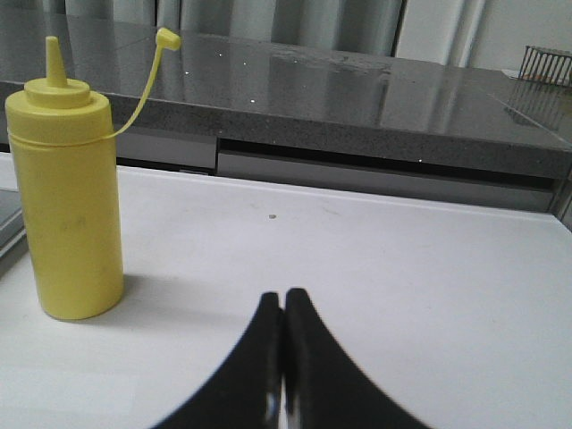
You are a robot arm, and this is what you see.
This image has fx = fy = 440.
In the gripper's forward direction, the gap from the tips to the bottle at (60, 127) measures 16.9 cm.
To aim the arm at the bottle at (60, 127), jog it 13.9 cm left and 2.0 cm up.
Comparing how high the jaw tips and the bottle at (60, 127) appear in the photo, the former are lower.
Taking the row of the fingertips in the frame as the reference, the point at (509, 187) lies above it.
